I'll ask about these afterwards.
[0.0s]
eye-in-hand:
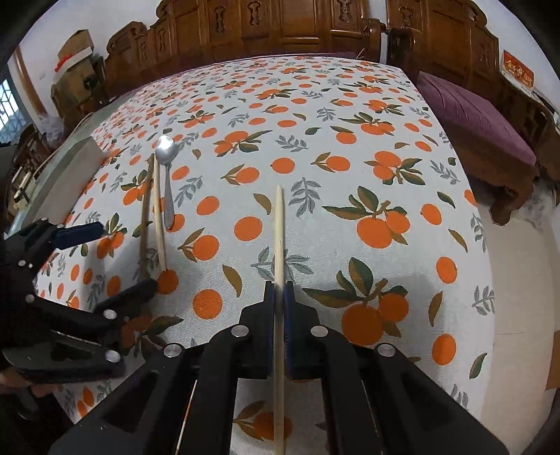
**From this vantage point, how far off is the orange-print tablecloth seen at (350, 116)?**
0.23 m

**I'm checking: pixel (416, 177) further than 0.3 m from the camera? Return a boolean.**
False

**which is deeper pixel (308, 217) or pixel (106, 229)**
Pixel (106, 229)

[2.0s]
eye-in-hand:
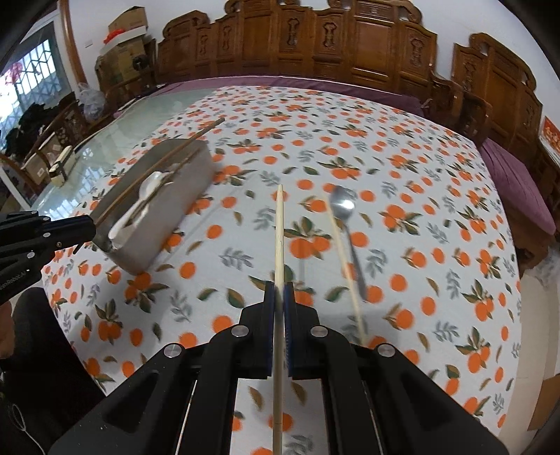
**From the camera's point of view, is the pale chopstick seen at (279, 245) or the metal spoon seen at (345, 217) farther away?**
The metal spoon

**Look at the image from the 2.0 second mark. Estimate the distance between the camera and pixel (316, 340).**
0.07 m

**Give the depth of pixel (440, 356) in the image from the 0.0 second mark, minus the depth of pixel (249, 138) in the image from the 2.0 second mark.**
-0.28 m

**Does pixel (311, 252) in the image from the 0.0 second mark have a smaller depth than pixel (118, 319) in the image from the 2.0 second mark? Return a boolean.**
True

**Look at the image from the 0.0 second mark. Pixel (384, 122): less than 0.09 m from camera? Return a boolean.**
False

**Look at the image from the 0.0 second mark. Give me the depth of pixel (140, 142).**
0.27 m

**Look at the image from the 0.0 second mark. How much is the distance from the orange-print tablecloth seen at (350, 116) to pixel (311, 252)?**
0.19 m

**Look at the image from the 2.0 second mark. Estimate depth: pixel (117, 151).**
0.45 m

